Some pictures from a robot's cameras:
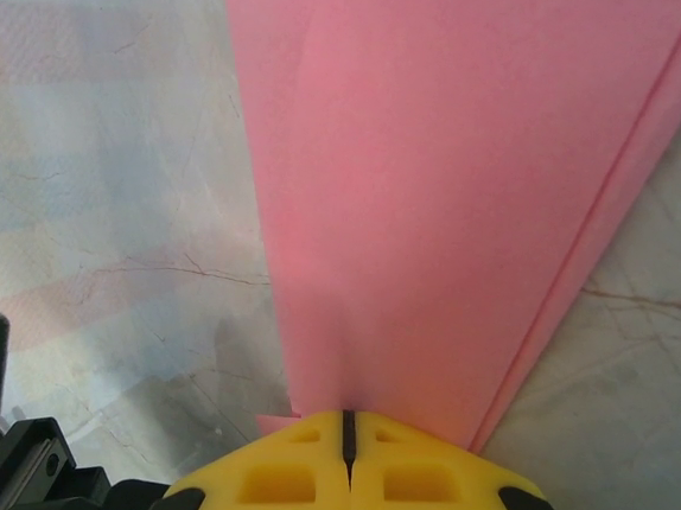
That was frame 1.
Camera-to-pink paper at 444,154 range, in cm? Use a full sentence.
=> The distance from the camera to the pink paper at 444,154 comes out to 6.3cm.
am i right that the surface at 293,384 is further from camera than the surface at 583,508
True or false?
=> True
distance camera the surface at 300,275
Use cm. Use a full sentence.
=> As far as I can tell, the surface at 300,275 is 8.8cm from the camera.
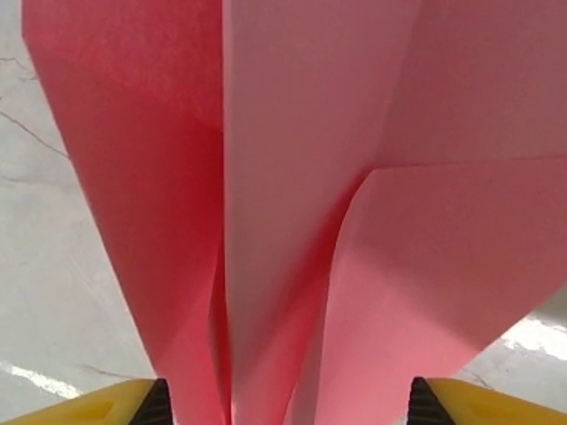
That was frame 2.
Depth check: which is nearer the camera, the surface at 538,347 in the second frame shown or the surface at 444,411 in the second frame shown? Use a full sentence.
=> Of the surface at 538,347 in the second frame shown and the surface at 444,411 in the second frame shown, the camera is closer to the surface at 444,411 in the second frame shown.
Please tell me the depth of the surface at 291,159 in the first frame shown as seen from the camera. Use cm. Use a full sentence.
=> The range from the camera to the surface at 291,159 in the first frame shown is 8.1cm.
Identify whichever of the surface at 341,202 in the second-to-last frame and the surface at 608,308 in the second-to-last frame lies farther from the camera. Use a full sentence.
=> Of the surface at 341,202 in the second-to-last frame and the surface at 608,308 in the second-to-last frame, the more distant from the viewpoint is the surface at 341,202 in the second-to-last frame.
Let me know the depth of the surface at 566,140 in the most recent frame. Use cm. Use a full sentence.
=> As far as I can tell, the surface at 566,140 in the most recent frame is 9.5cm from the camera.
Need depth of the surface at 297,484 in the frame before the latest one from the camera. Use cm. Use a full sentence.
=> The depth of the surface at 297,484 in the frame before the latest one is 7.0cm.
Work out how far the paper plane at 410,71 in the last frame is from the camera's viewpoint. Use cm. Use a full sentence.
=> Looking through the camera, the paper plane at 410,71 in the last frame is about 9.6cm away.
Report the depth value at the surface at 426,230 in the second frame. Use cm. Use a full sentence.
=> The distance between the lens and the surface at 426,230 in the second frame is 10.5cm.
